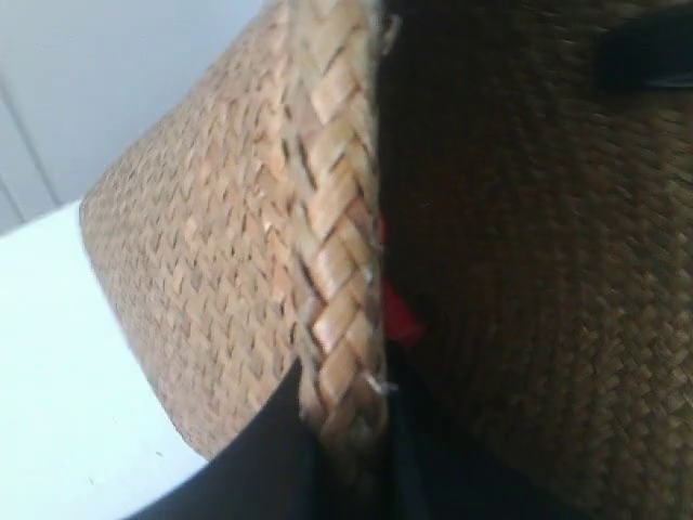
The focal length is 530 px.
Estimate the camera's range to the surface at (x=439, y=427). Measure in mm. Around 81 mm
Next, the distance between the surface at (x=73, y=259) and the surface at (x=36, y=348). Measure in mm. Around 123 mm
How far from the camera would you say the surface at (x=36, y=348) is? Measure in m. Around 0.494 m
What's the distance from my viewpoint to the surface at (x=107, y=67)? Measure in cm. Around 77.2 cm
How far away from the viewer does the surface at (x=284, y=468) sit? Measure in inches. Around 2.7 in
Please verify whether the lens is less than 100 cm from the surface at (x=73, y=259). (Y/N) Y
